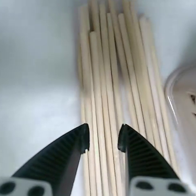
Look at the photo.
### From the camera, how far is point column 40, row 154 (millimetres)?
About 96 millimetres.

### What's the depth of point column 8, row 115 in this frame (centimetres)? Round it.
About 15 centimetres.

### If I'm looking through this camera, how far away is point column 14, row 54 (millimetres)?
About 143 millimetres.

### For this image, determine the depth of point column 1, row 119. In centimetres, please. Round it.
About 15 centimetres.

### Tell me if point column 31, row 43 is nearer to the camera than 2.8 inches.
No.

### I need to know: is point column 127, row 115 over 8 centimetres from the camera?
Yes.

